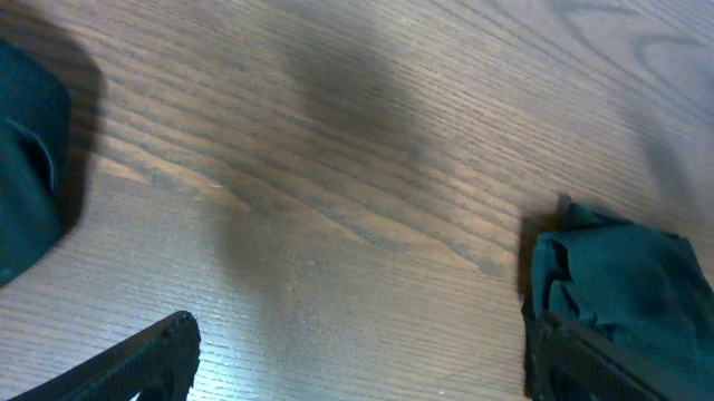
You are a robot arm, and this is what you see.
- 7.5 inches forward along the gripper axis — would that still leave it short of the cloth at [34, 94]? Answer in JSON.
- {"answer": false}
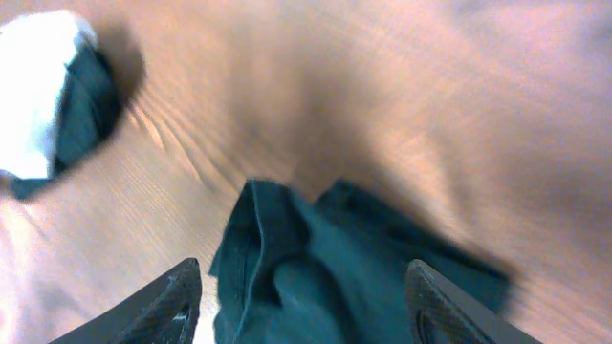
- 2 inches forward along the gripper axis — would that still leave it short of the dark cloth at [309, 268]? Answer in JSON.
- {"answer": true}
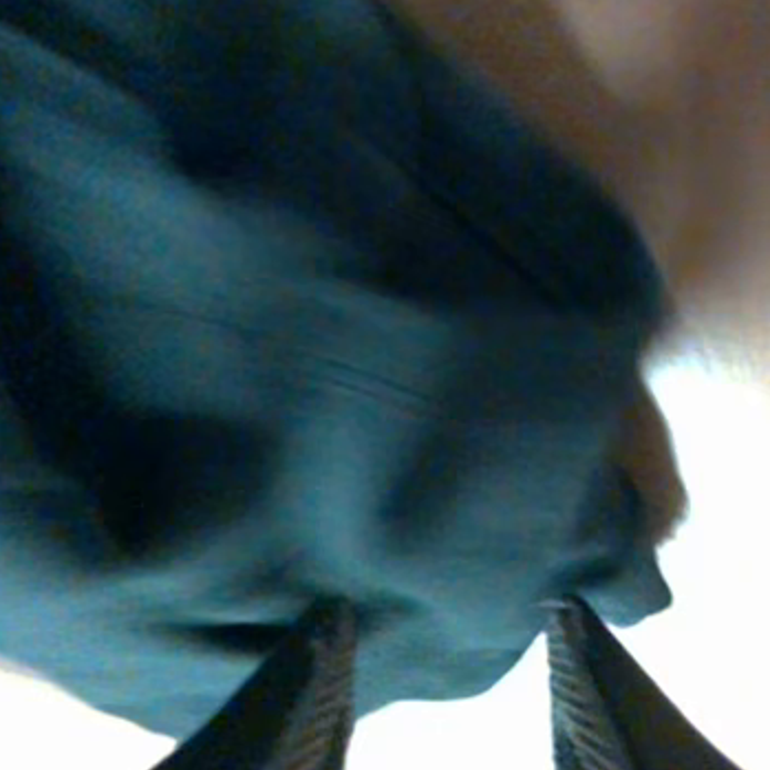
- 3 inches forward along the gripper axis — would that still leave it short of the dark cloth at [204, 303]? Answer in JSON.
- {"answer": false}
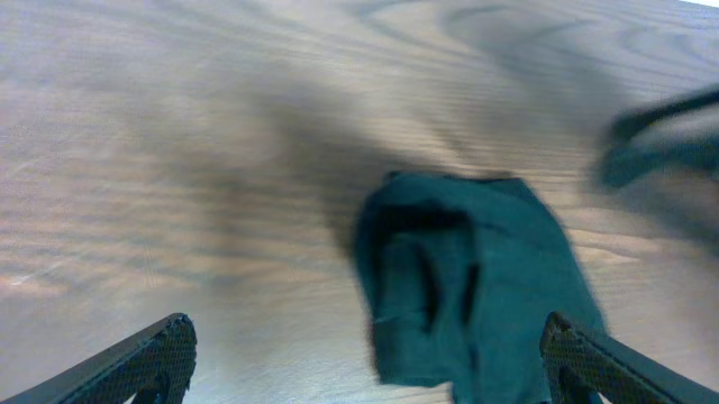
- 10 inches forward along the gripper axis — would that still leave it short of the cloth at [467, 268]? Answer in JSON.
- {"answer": false}
